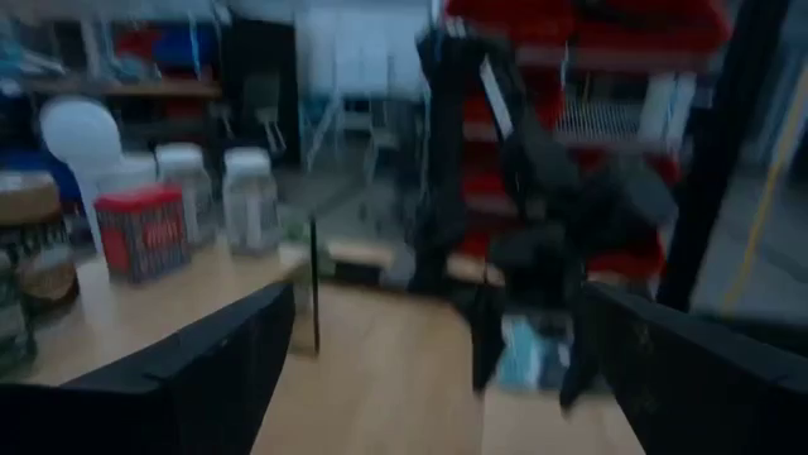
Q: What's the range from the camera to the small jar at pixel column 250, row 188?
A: 42.8 cm
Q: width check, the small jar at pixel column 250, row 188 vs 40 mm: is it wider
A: Yes
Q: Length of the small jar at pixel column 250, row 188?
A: 11.0 cm
